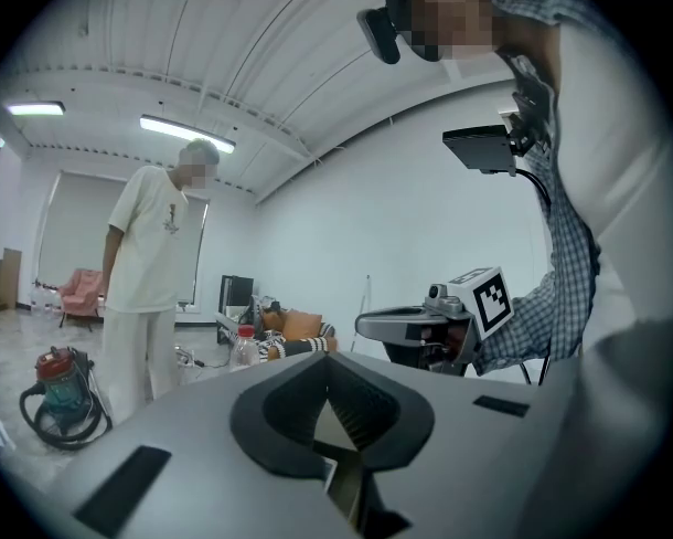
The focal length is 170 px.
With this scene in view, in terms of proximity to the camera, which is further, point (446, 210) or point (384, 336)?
point (446, 210)

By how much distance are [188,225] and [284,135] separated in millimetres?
2520

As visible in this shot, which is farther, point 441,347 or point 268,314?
point 268,314

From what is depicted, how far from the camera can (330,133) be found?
1799 millimetres

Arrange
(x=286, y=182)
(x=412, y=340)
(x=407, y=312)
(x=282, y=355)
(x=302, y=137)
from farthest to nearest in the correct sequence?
(x=286, y=182)
(x=302, y=137)
(x=282, y=355)
(x=407, y=312)
(x=412, y=340)

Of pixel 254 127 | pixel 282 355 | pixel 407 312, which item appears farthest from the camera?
pixel 254 127

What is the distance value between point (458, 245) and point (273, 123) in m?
2.388

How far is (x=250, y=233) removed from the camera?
3456mm

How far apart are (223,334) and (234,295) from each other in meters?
0.682

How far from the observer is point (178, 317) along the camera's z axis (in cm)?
235.8

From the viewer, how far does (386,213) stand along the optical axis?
143.3 cm

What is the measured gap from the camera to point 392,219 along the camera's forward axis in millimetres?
1394

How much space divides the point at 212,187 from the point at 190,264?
1655mm

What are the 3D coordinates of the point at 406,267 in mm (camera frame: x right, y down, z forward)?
(549, -14, 1269)

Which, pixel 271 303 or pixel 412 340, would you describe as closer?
pixel 412 340

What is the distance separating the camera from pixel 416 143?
128.8cm

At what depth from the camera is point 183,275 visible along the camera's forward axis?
8.304 feet

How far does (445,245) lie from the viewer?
1.114 meters

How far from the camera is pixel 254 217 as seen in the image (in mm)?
3503

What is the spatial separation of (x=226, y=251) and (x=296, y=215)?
6.167 ft

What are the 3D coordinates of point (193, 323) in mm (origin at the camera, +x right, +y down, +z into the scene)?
(-2763, 1038, 2561)

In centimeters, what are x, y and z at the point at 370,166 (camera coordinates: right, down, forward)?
(36.0, -108.7, 160.4)

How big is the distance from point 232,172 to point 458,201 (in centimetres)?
351.5
